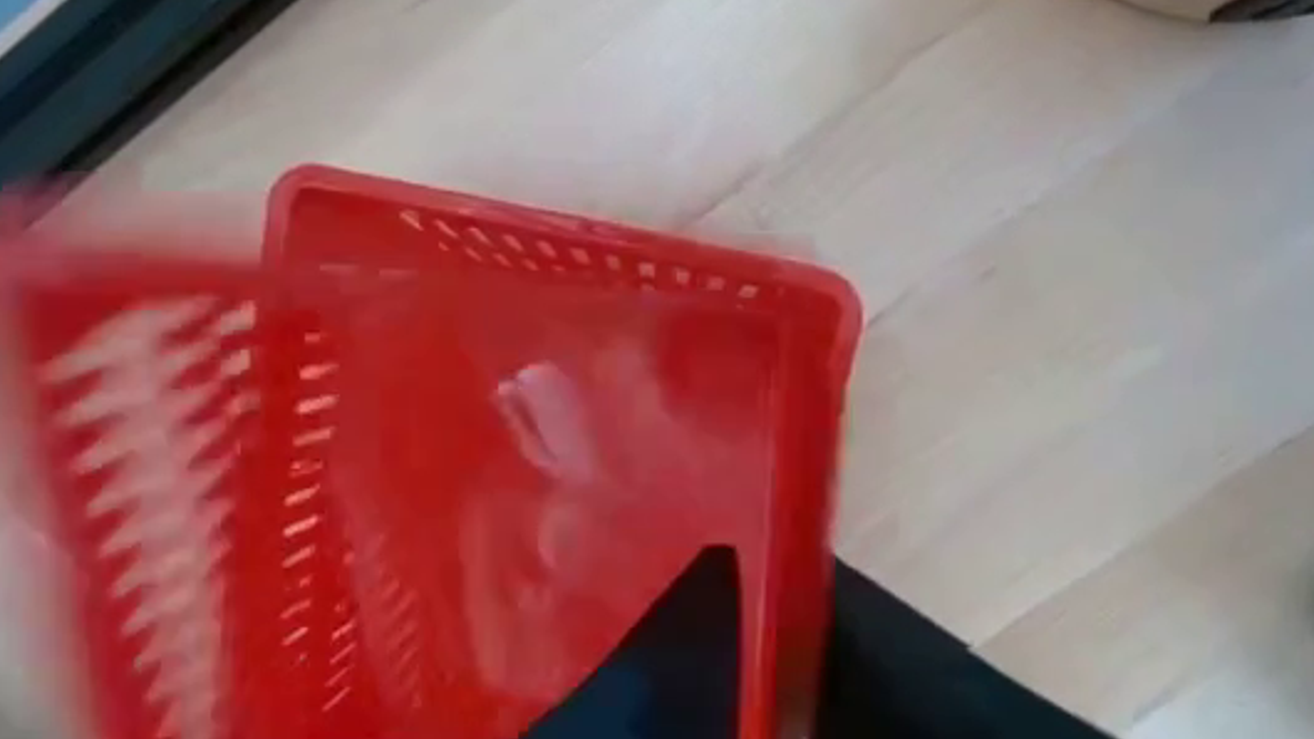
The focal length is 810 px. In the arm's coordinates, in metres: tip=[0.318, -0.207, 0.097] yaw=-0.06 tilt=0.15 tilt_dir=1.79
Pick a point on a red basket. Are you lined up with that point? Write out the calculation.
Red basket: at (407, 440)
Where the gripper would land: (751, 436)
Error right in the picture ≈ -0.080 m
Error up in the picture ≈ 0.000 m
Picture right, in the arm's axes = (cos(yaw), sin(yaw)) = (cos(-0.06), sin(-0.06)) = (0.998, -0.060)
Picture up, in the arm's axes = (-sin(yaw), cos(yaw)) = (0.060, 0.998)
Move = error right × picture right + error up × picture up = -0.080 × (0.998, -0.060) + 0.000 × (0.060, 0.998) = (-0.080, 0.005) m
Goal = tip + move = (0.318, -0.207) + (-0.080, 0.005) = (0.238, -0.202) m
Distance to move = √((-0.080)² + 0.005²) = 0.080 m
Lined up (within 0.02 m)? 0.080 ≥ 0.02, so no
